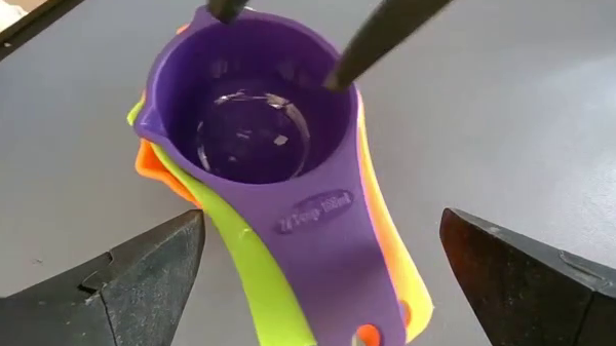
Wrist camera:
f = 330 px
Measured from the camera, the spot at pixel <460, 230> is 96 millimeters away.
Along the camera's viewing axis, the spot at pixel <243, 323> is 155 millimeters out.
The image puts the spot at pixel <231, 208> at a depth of 105 millimeters.
